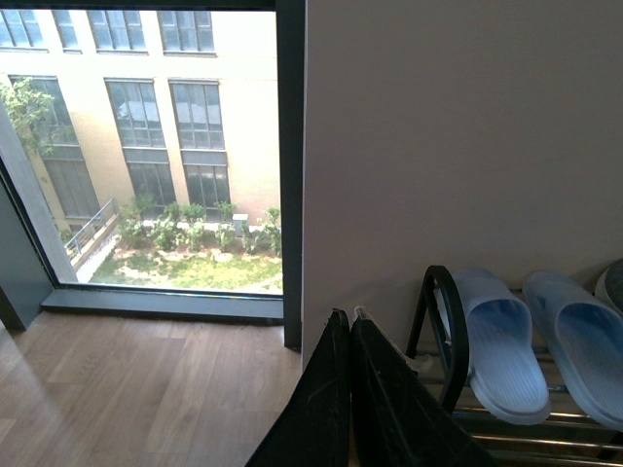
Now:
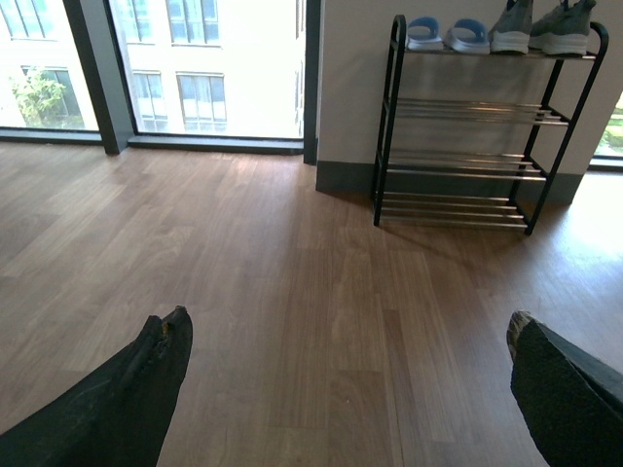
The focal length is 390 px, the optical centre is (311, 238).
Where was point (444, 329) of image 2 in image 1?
hidden
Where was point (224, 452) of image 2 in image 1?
out of view
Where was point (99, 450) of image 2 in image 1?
on the gripper
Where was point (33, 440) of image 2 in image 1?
on the gripper
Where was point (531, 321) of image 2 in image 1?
on the gripper
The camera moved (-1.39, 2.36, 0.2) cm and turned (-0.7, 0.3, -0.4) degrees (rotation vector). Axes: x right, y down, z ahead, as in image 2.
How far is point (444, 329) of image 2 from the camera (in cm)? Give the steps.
Same point in image 1: hidden, so can't triangulate
Depth ≈ 80.1 cm
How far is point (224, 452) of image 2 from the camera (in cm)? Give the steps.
Same point in image 1: out of view, so can't triangulate
Depth ≈ 58.6 cm
